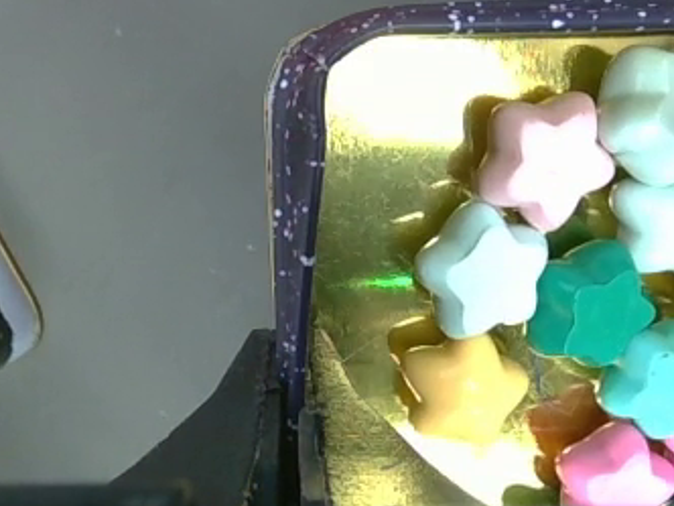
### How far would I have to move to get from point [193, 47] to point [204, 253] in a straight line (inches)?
Somewhere around 2.3 in.

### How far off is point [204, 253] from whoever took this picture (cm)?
Depth: 23.4 cm.

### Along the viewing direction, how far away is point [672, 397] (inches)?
Close to 6.6 in.

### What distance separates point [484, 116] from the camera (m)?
Roughly 0.154 m.

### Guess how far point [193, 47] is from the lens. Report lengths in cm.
I'd say 21.8 cm.

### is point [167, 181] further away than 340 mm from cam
no

